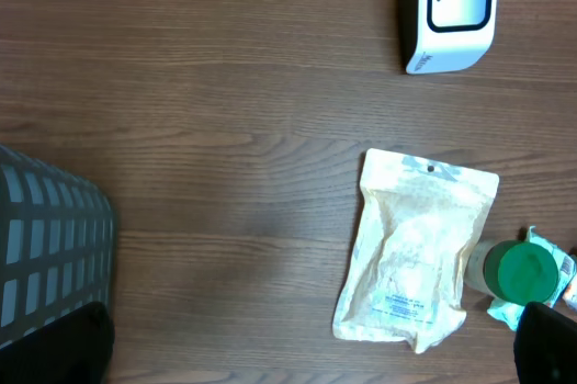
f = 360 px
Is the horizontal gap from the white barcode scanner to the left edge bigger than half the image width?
Yes.
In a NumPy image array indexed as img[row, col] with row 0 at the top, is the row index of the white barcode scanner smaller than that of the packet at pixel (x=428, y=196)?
Yes.
